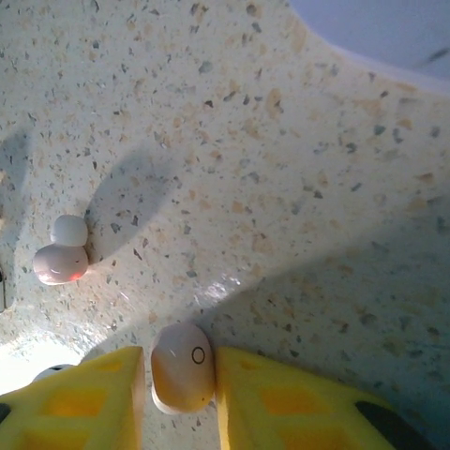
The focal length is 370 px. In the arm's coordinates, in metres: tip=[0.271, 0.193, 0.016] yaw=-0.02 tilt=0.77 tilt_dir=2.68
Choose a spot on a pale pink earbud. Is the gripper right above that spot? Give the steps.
Pale pink earbud: at (182, 368)
Spot straight below the gripper: (179, 365)
Offset right in the picture ≈ 0.004 m
Offset up in the picture ≈ 0.002 m
Picture right, in the arm's axes = (cos(yaw), sin(yaw)) = (cos(-0.02), sin(-0.02)) = (1.000, -0.020)
Picture up, in the arm's axes = (-sin(yaw), cos(yaw)) = (0.020, 1.000)
Move = offset right · picture right + offset up · picture up = 0.004 · (1.000, -0.020) + 0.002 · (0.020, 1.000) = (0.004, 0.002) m
New position = tip + move = (0.271, 0.193) + (0.004, 0.002) = (0.275, 0.195) m
Length of the move = √(0.004² + 0.002²) = 0.004 m
Lined up (within 0.02 m)? 0.004 < 0.02, so yes
